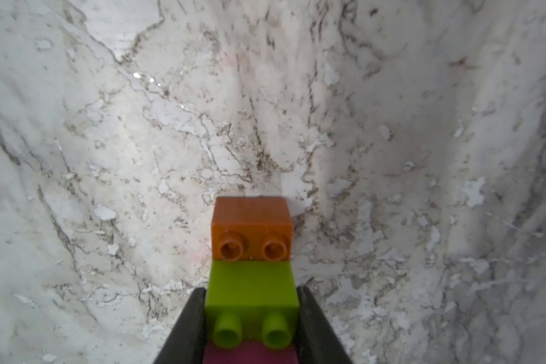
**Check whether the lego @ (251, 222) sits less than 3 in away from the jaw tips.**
Yes.

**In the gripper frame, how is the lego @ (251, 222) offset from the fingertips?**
Right by 0.1 in, up by 1.1 in, forward by 0.5 in.

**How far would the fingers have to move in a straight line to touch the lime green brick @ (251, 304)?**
0.7 in.

